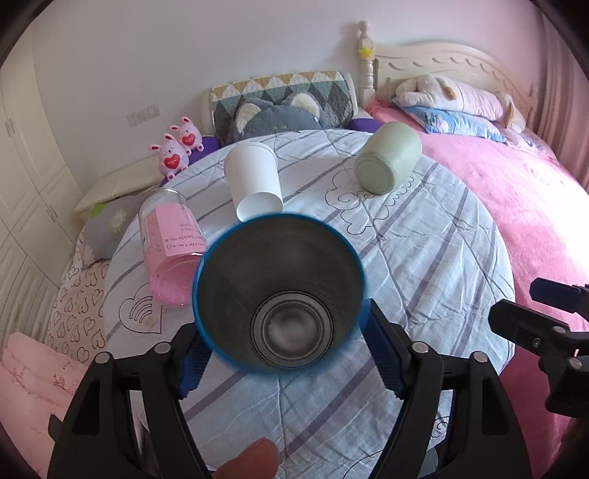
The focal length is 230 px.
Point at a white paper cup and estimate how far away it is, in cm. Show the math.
Pixel: (250, 168)
Edges: (229, 186), (277, 173)
Size in the image = sqrt((277 - 229)^2 + (186 - 173)^2) = 50 px
Physical size: about 5.7 cm
Distance from the camera = focal length * physical size / size in the image = 230 * 5.7 / 50 = 26.2 cm
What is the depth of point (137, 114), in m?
0.997
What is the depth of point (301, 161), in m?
0.350
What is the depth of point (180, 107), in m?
1.023
